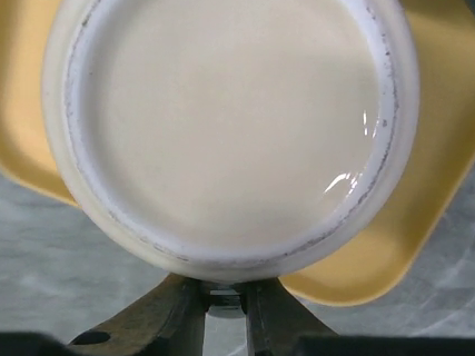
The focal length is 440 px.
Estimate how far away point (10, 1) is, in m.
0.19
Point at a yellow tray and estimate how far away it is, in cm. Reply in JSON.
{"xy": [474, 72], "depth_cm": 18.3}
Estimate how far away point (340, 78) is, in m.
0.09
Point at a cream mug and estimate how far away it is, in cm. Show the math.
Location: (229, 94)
Edges: (45, 110), (417, 110)
Apparent size = 417 - 45 = 372 px
Physical size ≈ 8.2 cm
Depth = focal length * physical size / apparent size = 440 * 8.2 / 372 = 9.7 cm
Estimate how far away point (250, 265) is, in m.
0.10
